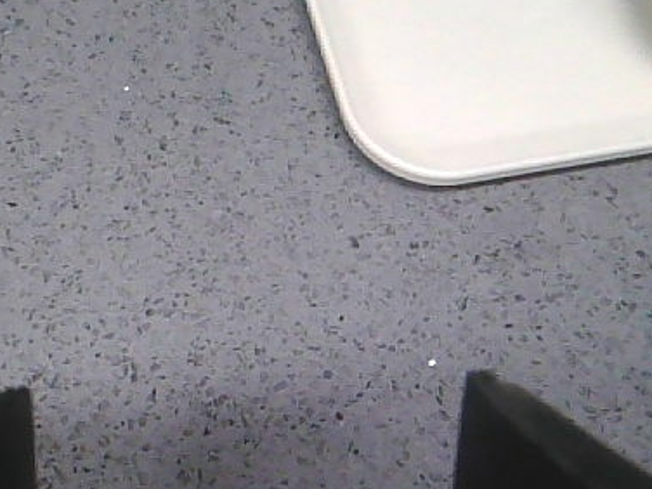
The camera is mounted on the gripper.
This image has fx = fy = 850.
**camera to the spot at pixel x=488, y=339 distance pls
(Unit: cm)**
28

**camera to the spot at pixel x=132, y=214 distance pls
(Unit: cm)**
28

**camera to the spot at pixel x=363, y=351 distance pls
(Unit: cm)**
27

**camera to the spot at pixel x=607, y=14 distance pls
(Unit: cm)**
35

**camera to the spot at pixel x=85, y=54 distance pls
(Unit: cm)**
30

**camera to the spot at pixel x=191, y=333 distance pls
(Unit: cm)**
26

